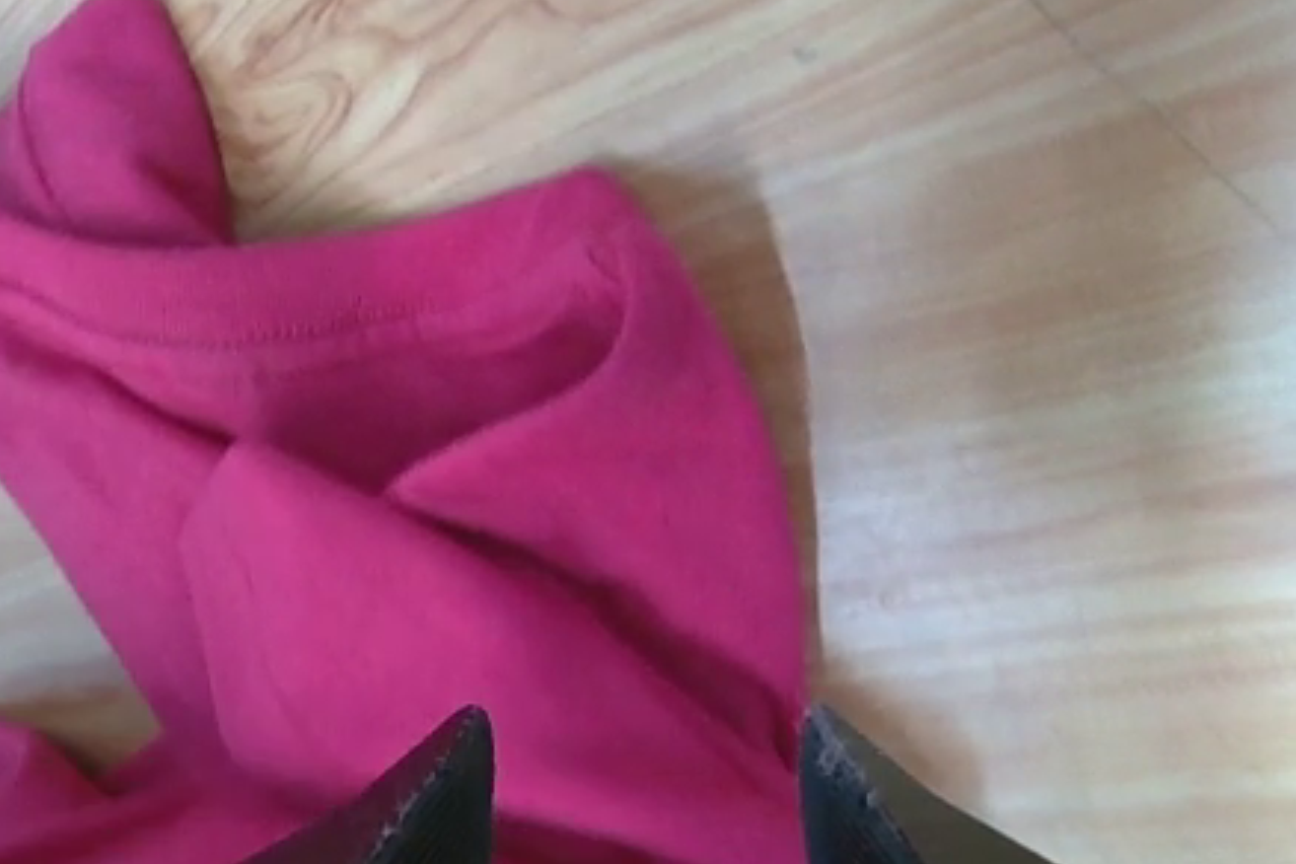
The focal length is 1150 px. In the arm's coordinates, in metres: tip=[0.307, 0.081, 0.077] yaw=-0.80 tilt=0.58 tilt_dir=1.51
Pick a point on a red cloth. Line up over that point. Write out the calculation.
Red cloth: pixel (362, 486)
Where the gripper would land: (772, 591)
Gap right in the picture ≈ -0.076 m
Gap up in the picture ≈ 0.010 m
Picture right, in the arm's axes = (cos(yaw), sin(yaw)) = (cos(-0.80), sin(-0.80)) = (0.697, -0.717)
Picture up, in the arm's axes = (-sin(yaw), cos(yaw)) = (0.717, 0.697)
Move = gap right × picture right + gap up × picture up = -0.076 × (0.697, -0.717) + 0.010 × (0.717, 0.697) = (-0.046, 0.061) m
Target = tip + move = (0.307, 0.081) + (-0.046, 0.061) = (0.261, 0.142) m
Length of the move = √((-0.046)² + 0.061²) = 0.076 m
Lined up to begin with (within 0.02 m)? 0.076 ≥ 0.02, so no
